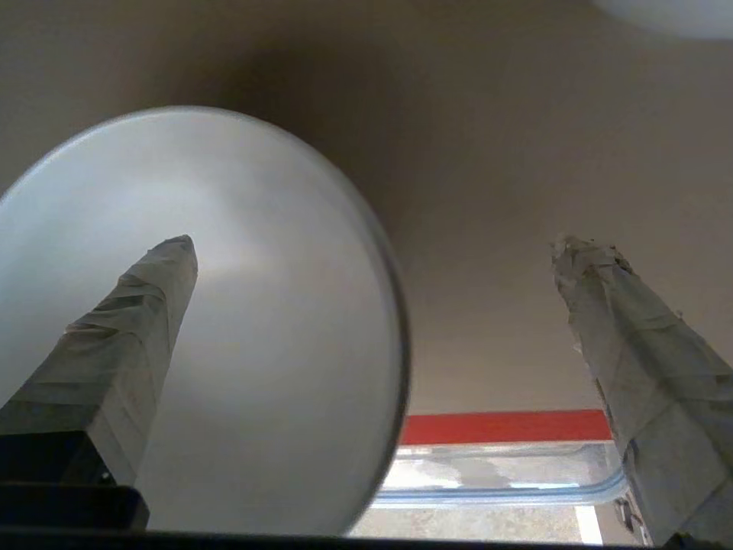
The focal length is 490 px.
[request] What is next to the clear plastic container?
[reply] A red strip
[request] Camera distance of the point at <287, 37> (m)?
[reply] 0.192 m
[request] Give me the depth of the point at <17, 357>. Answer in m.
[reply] 0.135 m
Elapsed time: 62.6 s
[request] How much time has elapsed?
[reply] 62.6 s
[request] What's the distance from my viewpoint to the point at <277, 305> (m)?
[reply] 0.167 m
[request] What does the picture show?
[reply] A robot gripper with two tape-wrapped fingers is above a round white dish on a plain surface, with a red strip and a clear plastic container near the bottom edge.
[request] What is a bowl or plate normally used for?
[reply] It is normally used for holding or serving food.
